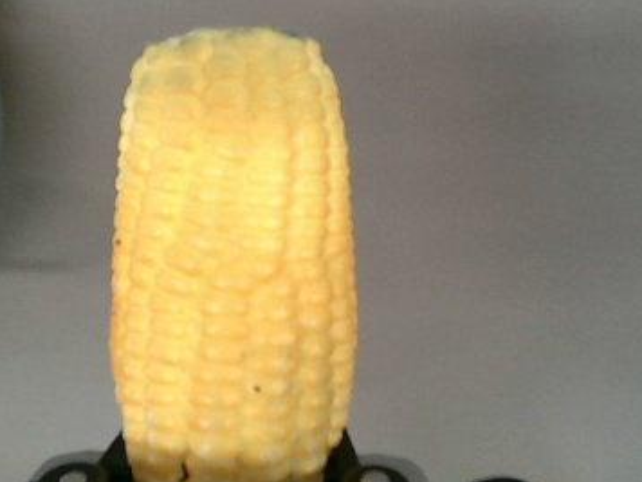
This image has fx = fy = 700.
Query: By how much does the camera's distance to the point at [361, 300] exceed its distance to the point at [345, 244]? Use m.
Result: 0.382
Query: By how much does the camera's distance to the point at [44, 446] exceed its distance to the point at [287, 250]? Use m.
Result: 0.444
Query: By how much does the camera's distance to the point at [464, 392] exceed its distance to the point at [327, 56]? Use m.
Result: 0.125
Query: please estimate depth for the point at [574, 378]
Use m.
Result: 0.543
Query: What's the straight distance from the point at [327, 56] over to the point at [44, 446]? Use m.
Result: 0.380
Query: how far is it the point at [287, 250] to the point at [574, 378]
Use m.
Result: 0.482
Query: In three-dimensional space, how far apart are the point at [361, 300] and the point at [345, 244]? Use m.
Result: 0.385
